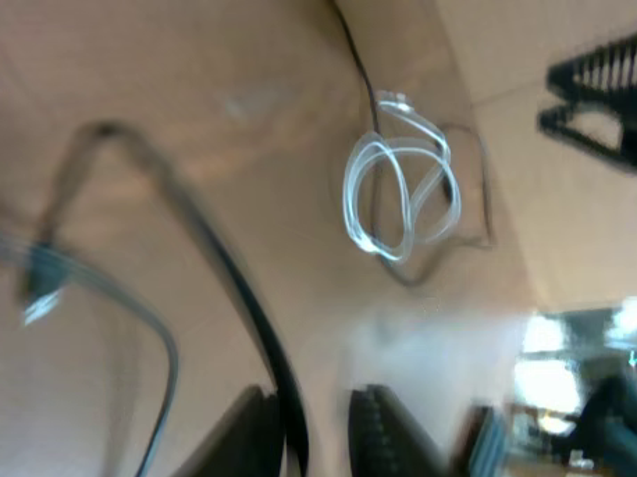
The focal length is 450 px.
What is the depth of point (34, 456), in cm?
20.8
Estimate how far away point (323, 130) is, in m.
0.43
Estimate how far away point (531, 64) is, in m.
0.70
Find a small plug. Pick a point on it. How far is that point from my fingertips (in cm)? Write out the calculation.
Where the fingertips would meet: pixel (313, 410), depth ~ 9.5 cm
Small plug: pixel (46, 271), depth ~ 22.6 cm
Ahead = object depth - fingertip depth = 22.6 - 9.5 = 13.1 cm
Right of the fingertips ~ -13.6 cm
Down from the fingertips ~ -2.3 cm
Total distance = sqrt(ahead**2 + right**2 + down**2) = sqrt(13.1**2 + (-13.6)**2 + (-2.3)**2) = 19.0 cm
